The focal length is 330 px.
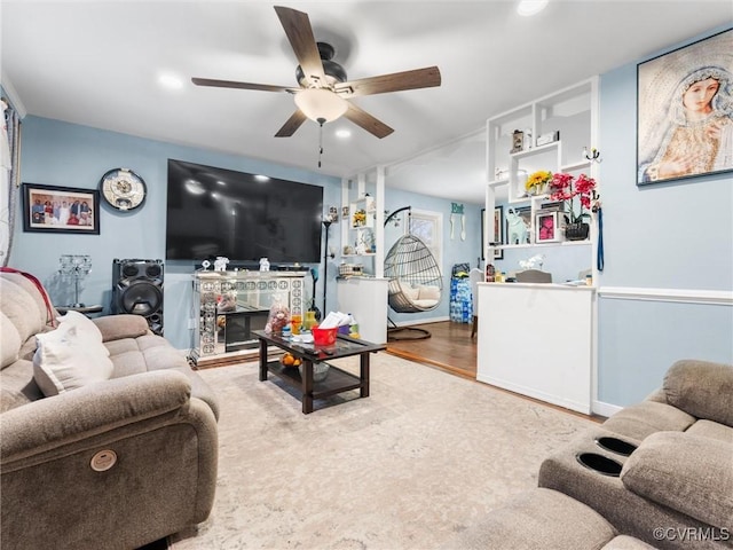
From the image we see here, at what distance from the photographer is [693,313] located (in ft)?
6.78

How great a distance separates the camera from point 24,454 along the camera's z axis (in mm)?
909

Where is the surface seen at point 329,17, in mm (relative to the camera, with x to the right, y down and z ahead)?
(-211, -1460, 1881)

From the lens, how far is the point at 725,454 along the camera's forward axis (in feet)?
2.43

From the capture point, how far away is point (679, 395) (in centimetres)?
140

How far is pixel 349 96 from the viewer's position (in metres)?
2.16

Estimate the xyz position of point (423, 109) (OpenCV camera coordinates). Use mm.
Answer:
(504, -1473, 2947)

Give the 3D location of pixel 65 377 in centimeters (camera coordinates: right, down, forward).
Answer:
(-111, 38, 123)

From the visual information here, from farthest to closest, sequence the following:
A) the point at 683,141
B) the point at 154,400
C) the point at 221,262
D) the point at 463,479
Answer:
the point at 221,262 → the point at 683,141 → the point at 463,479 → the point at 154,400

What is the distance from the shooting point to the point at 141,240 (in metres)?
3.73

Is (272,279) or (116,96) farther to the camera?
(272,279)

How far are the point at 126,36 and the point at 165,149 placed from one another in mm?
1973

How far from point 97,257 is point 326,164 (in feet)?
9.47

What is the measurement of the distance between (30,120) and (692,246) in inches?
218

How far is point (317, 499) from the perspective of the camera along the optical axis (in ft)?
4.93

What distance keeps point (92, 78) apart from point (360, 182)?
10.4 feet

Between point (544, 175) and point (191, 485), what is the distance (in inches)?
119

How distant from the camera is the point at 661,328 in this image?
86.0 inches

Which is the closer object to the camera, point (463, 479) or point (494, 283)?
point (463, 479)

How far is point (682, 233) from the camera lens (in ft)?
6.94

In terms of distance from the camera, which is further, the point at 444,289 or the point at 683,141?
the point at 444,289

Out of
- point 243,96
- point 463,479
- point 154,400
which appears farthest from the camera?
point 243,96

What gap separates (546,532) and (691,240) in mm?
2277
